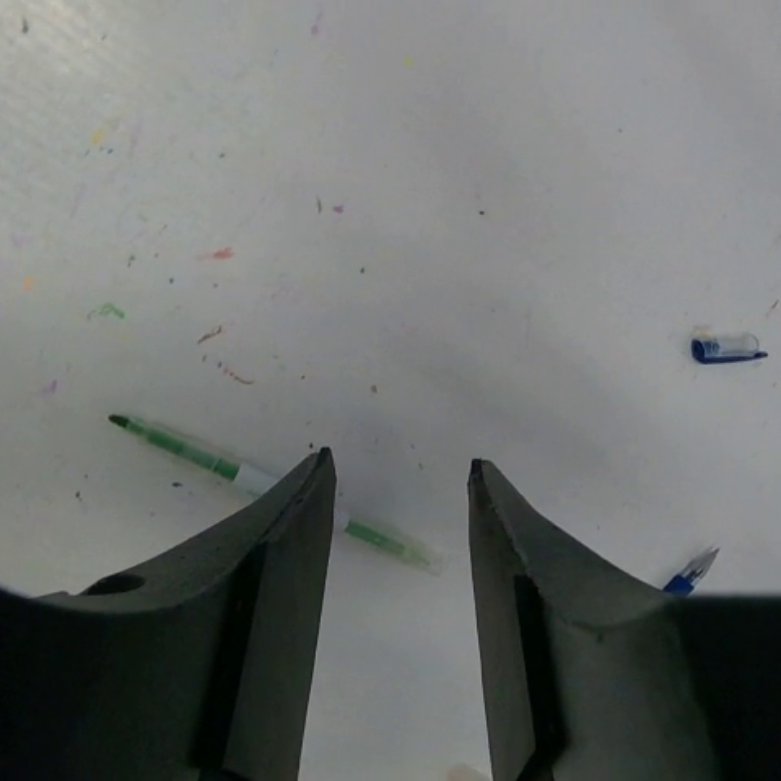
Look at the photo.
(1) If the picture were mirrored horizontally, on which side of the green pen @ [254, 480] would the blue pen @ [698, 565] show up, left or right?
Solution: left
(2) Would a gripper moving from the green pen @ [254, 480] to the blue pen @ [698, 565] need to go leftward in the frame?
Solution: no
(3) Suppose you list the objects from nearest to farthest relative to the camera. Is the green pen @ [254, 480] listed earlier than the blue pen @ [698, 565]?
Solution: yes
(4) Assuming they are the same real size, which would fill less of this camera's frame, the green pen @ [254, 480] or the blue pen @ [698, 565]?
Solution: the blue pen
